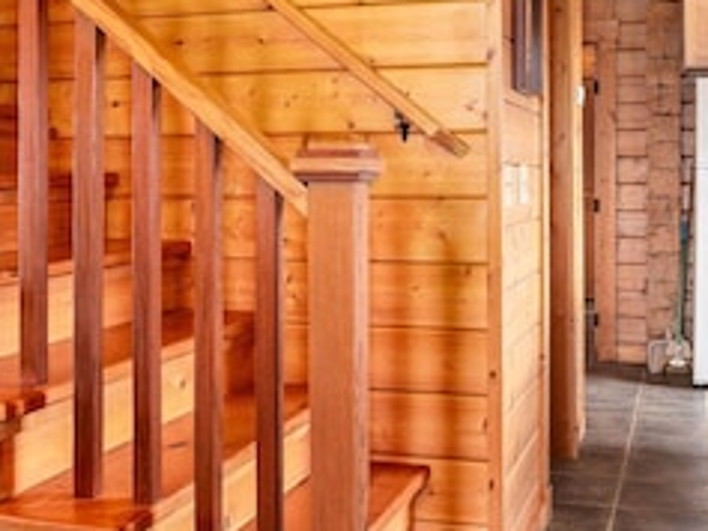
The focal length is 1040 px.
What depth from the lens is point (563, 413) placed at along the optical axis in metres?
4.62

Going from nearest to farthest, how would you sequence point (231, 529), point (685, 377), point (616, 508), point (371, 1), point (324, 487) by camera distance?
point (324, 487), point (231, 529), point (371, 1), point (616, 508), point (685, 377)

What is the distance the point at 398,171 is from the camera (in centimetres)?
283

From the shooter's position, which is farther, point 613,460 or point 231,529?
point 613,460

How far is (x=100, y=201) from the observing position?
1913 millimetres

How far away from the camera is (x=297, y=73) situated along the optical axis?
9.37 feet

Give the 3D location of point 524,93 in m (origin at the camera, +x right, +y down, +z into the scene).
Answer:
(0.53, -0.54, 3.20)

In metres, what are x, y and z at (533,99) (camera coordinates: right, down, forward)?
(0.59, -0.55, 3.42)

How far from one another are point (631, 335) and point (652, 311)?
0.25 m

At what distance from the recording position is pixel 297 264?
9.75 feet

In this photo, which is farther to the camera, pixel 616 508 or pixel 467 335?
pixel 616 508

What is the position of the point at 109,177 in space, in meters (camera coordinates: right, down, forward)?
(-0.75, -0.27, 3.15)

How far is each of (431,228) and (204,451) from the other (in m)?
1.17

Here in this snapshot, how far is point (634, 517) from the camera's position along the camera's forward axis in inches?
153

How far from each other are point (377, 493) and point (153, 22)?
4.79 ft

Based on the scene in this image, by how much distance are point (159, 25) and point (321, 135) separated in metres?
0.59

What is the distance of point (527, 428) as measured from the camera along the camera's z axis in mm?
3466

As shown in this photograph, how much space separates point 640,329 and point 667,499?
9.12ft

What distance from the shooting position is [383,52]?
2763 mm

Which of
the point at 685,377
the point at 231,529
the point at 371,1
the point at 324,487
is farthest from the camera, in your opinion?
the point at 685,377

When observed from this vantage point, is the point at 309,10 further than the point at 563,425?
No

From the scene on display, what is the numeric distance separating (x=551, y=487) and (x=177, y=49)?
2.28m

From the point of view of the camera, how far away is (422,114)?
2.63m
